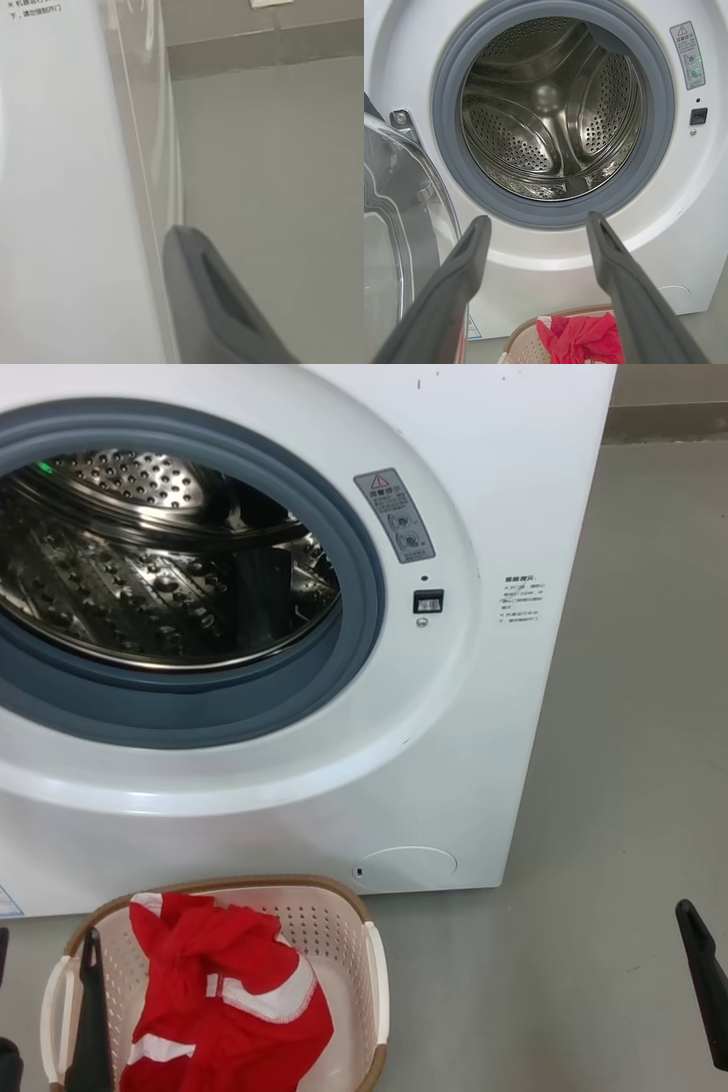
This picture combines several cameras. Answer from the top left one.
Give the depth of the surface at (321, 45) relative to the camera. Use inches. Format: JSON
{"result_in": 43.8}
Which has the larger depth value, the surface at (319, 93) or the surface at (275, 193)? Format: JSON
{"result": "surface at (319, 93)"}
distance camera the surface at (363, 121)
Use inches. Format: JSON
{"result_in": 38.0}
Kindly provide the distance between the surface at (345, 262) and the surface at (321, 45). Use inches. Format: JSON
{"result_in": 19.2}
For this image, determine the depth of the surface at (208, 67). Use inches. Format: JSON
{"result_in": 43.8}
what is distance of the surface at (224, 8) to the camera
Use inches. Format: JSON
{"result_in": 45.0}
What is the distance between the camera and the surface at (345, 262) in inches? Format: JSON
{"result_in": 29.4}
